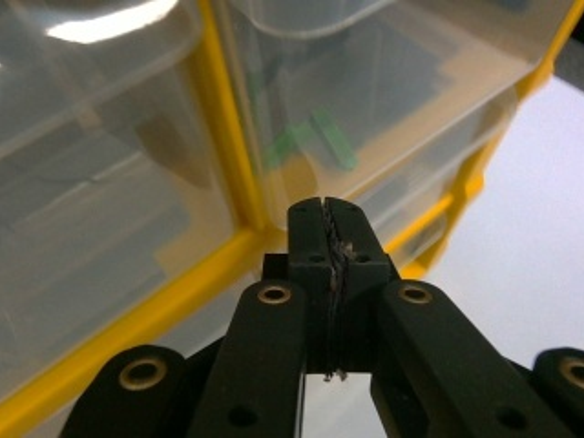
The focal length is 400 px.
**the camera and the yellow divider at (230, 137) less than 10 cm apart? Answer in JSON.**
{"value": true}

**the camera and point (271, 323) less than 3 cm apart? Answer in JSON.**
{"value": false}

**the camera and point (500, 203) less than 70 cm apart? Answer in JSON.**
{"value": true}

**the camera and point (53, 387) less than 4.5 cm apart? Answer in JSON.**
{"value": false}

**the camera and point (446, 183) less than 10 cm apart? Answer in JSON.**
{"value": false}

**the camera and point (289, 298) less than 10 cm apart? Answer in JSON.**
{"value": true}

